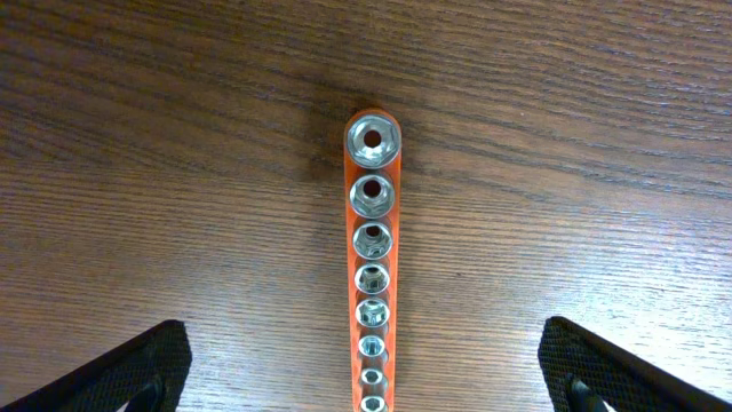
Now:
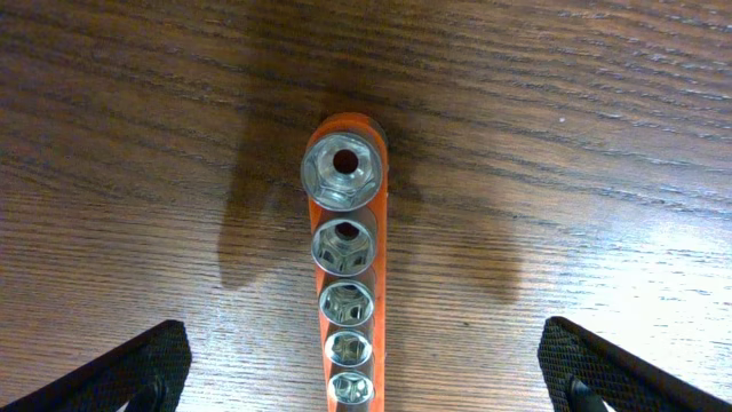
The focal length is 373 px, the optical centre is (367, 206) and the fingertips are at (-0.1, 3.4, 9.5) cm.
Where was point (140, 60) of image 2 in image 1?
[225, 69]
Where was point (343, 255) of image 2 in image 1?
[369, 206]
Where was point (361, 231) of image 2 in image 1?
[384, 185]
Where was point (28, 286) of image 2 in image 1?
[112, 246]
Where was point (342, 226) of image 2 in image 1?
[369, 184]
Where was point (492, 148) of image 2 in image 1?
[474, 134]
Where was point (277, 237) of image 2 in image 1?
[315, 203]
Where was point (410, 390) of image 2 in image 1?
[414, 335]
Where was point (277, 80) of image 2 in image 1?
[322, 84]
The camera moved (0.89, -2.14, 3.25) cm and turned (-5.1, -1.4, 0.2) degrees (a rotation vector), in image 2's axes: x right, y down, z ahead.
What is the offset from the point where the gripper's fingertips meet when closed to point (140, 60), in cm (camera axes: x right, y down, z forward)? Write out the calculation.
Match in image 1: (225, 69)
Lens distortion: small
With the camera's turn undone = (225, 69) rotated by (5.1, 1.4, -0.2) degrees = (230, 32)
Disparity in x = 230 − 140 = 90 px
Pixels from centre = 230 − 367 = -137 px
Depth = (focal length × move right − pixels from centre × move ahead) / disparity = (373 × 0.89 − (-137) × 3.25) / 90 = (331.97 − (-445.25)) / 90 = 777.22 / 90 = 8.6 cm
Right of the camera = (x − centre x) × depth / focal length = (140 − 367) × 8.6 / 373 = -5.2 cm
Down from the camera = (y − centre y) × depth / focal length = (60 − 206) × 8.6 / 373 = -3.4 cm
Offset = (right, down, depth) − fingertips = (-5.2, -3.4, 8.6) − (-0.1, 3.4, 9.5) = (-5.1, -6.8, -0.9) cm
Would closing now pinch that exact spot? no
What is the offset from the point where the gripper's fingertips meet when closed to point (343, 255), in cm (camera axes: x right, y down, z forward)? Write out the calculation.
Match in image 1: (369, 206)
Lens distortion: small
With the camera's turn undone = (369, 206) rotated by (5.1, 1.4, -0.2) degrees = (378, 173)
Disparity in y = 173 − 255 = -82 px
Pixels from centre = 173 − 206 = -33 px
Depth = (focal length × move down − pixels from centre × move ahead) / disparity = (373 × (-2.14) − (-33) × 3.25) / (-82) = (-798.22 − (-107.25)) / (-82) = -690.97 / (-82) = 8.4 cm
Right of the camera = (x − centre x) × depth / focal length = (343 − 367) × 8.4 / 373 = -0.5 cm
Down from the camera = (y − centre y) × depth / focal length = (255 − 206) × 8.4 / 373 = 1.1 cm
Offset = (right, down, depth) − fingertips = (-0.5, 1.1, 8.4) − (-0.1, 3.4, 9.5) = (-0.4, -2.3, -1.1) cm
Would closing now pinch that exact spot? no
